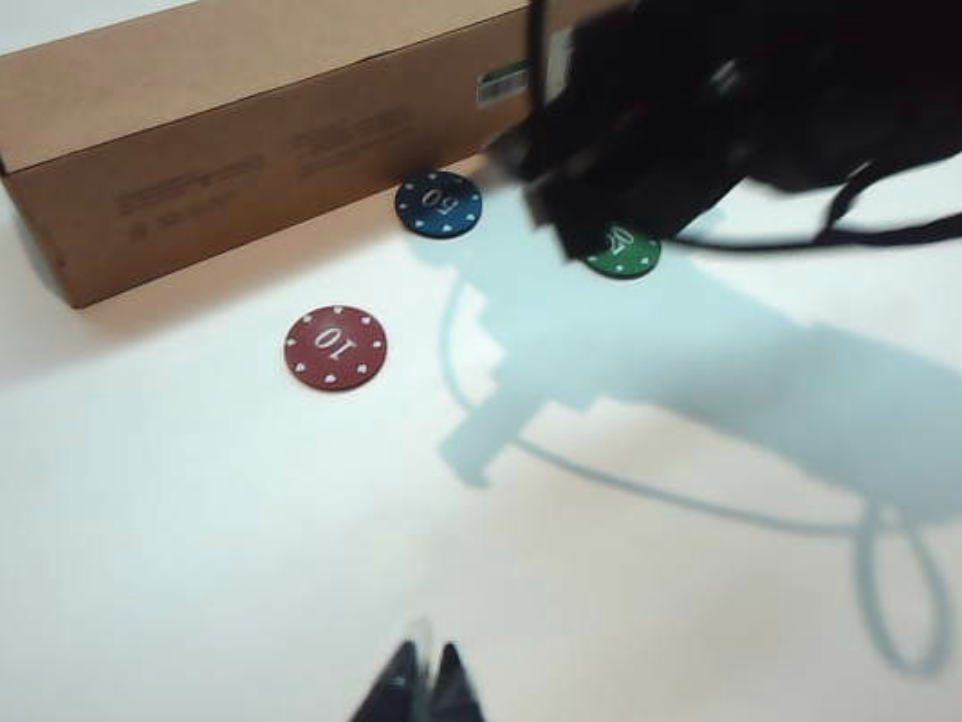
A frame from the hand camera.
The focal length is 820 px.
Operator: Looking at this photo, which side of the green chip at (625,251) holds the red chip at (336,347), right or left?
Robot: Left.
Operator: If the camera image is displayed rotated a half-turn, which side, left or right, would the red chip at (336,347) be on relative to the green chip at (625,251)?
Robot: Right.
